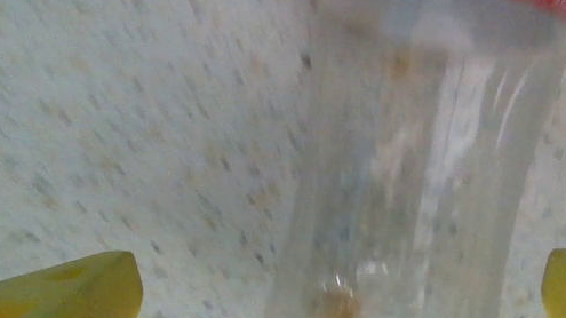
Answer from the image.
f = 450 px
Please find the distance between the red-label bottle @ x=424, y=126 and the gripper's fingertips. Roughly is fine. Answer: I estimate 7 centimeters.
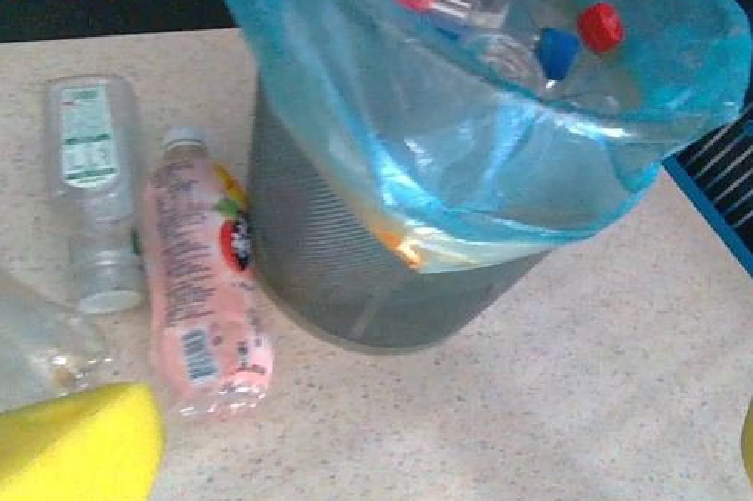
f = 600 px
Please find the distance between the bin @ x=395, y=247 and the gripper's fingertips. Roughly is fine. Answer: I estimate 15 centimeters.
